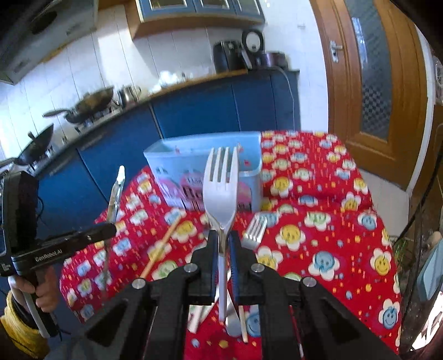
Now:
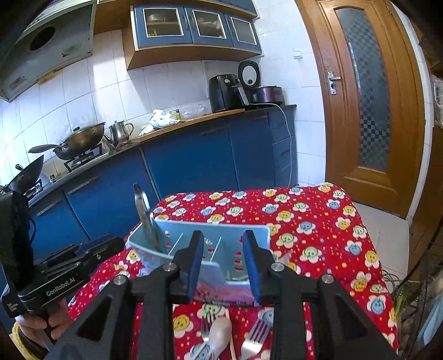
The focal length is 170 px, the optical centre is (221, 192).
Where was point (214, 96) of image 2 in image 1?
[219, 60]
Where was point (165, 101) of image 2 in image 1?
[171, 65]
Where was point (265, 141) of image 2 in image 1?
[268, 101]
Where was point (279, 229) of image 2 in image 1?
[275, 157]
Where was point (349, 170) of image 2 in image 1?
[351, 135]
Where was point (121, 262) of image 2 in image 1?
[132, 194]
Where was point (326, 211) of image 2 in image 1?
[319, 148]
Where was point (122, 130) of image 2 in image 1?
[130, 94]
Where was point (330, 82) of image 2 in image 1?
[332, 51]
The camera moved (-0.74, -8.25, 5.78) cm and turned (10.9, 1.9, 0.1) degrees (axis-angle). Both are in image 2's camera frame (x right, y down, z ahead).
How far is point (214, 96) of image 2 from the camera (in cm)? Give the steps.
Same point in image 1: (219, 60)
Lens distortion: too large to triangulate
Depth ~ 107.8 cm
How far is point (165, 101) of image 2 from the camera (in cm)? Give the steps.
Same point in image 1: (171, 65)
Lens distortion: too large to triangulate
Depth ~ 107.0 cm
